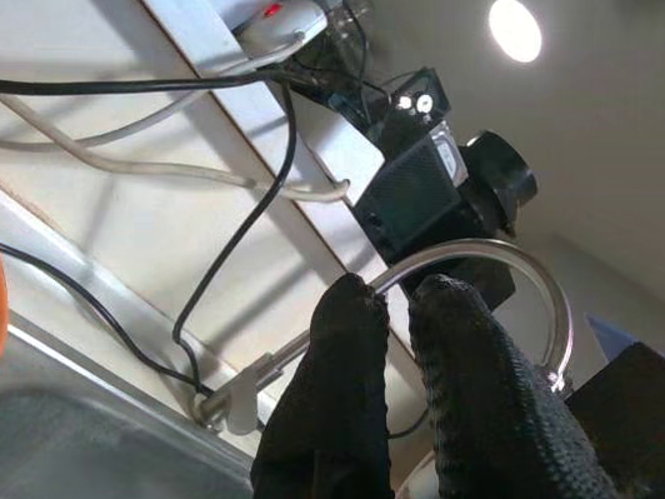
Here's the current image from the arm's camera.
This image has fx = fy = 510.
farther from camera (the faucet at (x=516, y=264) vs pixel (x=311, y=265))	Pixel (x=311, y=265)
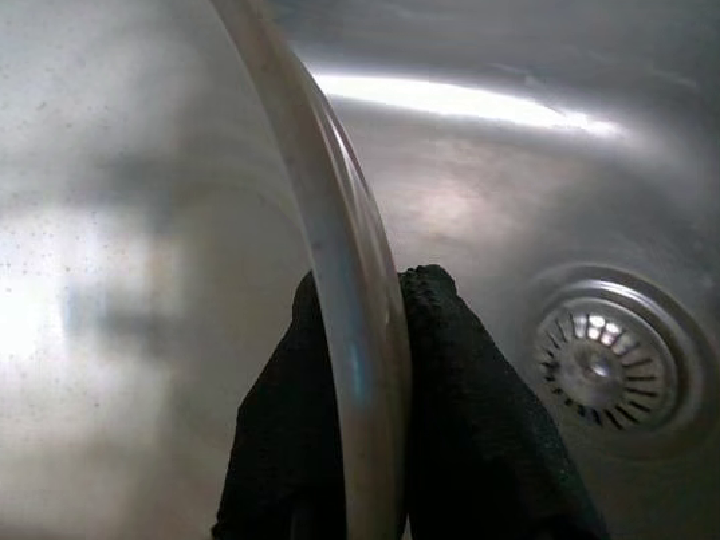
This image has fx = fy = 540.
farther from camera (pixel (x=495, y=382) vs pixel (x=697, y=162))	Pixel (x=697, y=162)
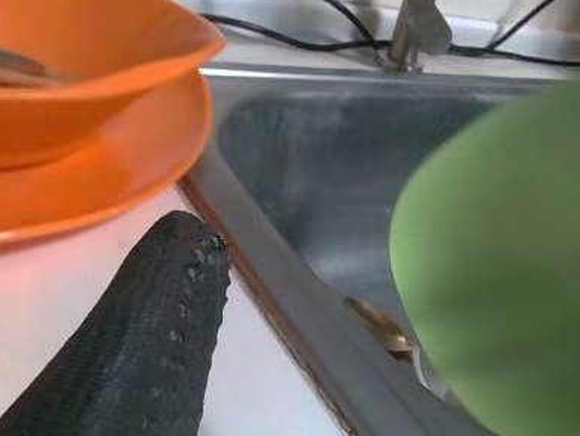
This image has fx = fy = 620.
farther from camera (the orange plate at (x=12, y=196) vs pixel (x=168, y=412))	The orange plate at (x=12, y=196)
